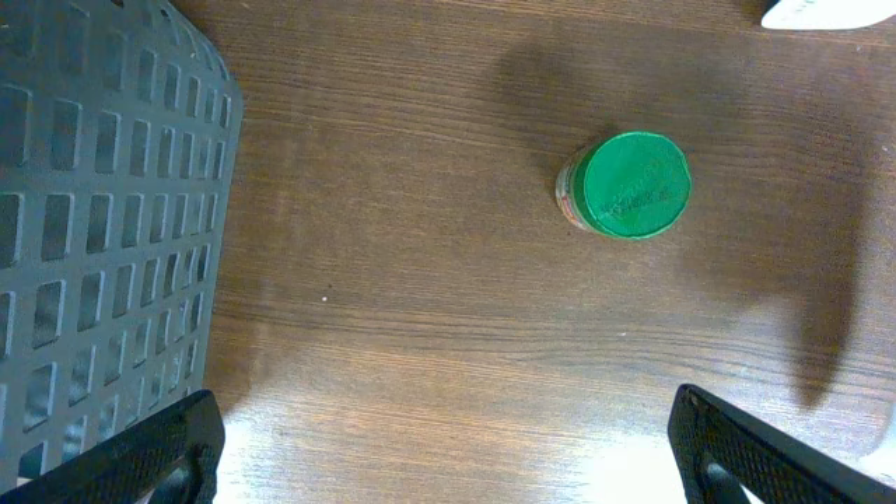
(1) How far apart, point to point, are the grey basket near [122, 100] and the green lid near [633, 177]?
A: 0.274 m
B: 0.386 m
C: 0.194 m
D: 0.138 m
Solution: A
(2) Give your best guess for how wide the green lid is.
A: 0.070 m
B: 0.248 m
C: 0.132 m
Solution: A
